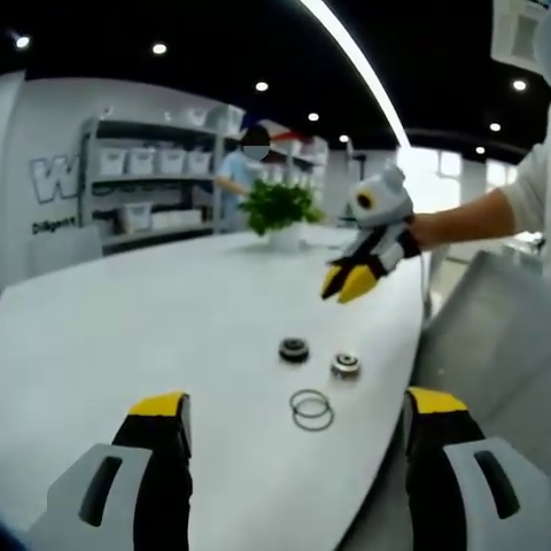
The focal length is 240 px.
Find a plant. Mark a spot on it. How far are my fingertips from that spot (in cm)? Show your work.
Where the fingertips would meet: pixel (299, 396), depth ≈ 11.6 cm
Plant: pixel (274, 207), depth ≈ 94.4 cm
Ahead = object depth - fingertip depth = 94.4 - 11.6 = 82.8 cm
Right of the fingertips ≈ -7.3 cm
Down from the fingertips ≈ -36.0 cm
Distance = √(ahead² + right² + down²) = √(82.8² + (-7.3)² + (-36.0)²) = 90.6 cm
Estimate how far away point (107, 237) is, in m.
2.043
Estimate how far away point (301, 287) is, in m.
0.616
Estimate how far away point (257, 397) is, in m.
0.258
